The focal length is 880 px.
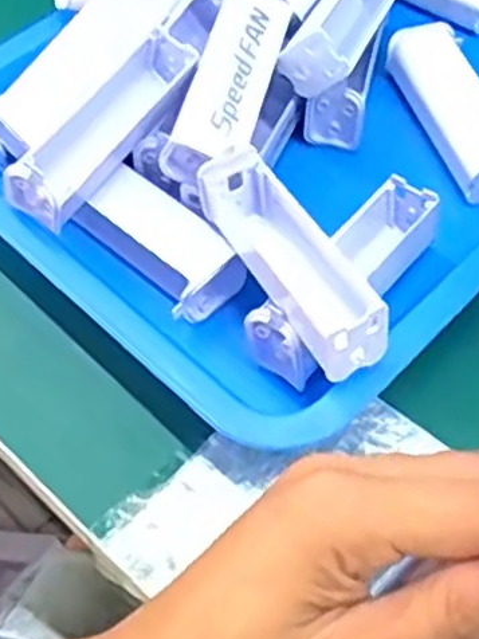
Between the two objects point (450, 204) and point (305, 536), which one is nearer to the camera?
point (305, 536)

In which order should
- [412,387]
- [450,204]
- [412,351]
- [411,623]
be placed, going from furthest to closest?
[450,204]
[412,387]
[412,351]
[411,623]

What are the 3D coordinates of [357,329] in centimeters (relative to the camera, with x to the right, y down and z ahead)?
(4.1, 0.3, 30.7)

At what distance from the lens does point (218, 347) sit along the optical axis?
1.288ft

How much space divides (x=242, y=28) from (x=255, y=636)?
0.274 meters

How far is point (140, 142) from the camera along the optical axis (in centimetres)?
39.7

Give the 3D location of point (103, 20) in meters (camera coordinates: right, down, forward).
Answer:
(-0.067, -0.147, 0.427)

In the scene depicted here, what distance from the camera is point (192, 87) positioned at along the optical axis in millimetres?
389

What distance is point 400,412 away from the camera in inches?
14.30

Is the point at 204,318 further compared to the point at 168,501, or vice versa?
the point at 204,318

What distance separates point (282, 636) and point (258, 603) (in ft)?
0.033

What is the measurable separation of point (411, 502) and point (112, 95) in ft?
0.815

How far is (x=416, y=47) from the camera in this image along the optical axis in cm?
45.1

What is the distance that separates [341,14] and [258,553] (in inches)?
12.01

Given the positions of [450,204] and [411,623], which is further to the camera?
[450,204]

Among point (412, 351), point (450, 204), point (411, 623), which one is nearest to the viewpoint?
point (411, 623)

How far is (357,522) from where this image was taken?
0.230 m

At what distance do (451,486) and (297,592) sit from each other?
0.048 m

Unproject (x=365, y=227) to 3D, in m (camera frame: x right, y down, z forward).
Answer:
(0.057, -0.042, 0.394)

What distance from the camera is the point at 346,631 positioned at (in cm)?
22.9

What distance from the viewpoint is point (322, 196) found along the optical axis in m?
0.431

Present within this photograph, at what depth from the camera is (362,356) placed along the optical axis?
0.321 meters

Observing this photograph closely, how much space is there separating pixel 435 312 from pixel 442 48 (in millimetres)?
175
